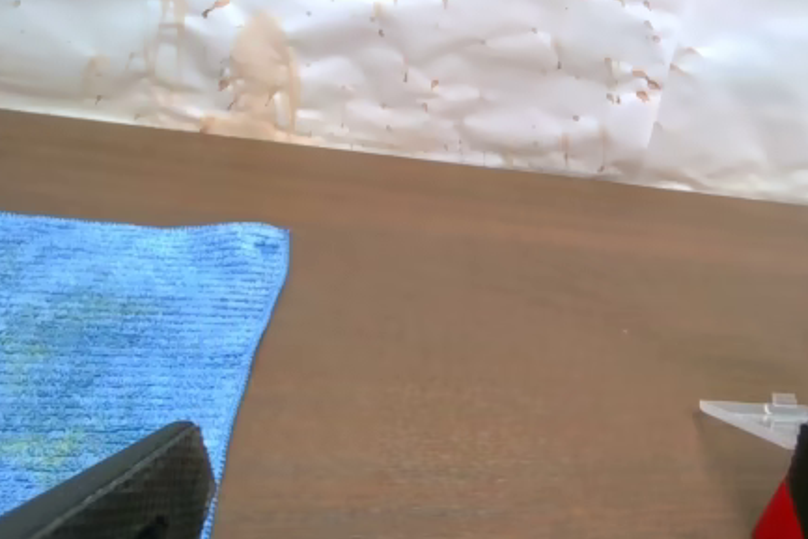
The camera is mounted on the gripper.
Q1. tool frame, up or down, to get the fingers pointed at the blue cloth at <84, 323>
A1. It's down in the gripper's frame.

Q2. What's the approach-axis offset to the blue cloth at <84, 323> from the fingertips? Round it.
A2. It's 20 cm.

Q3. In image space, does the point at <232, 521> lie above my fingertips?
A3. No.

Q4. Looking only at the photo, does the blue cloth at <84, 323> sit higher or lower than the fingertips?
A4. The blue cloth at <84, 323> is higher in the photo.

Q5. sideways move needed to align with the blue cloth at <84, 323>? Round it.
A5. Probably 24 cm to the left.

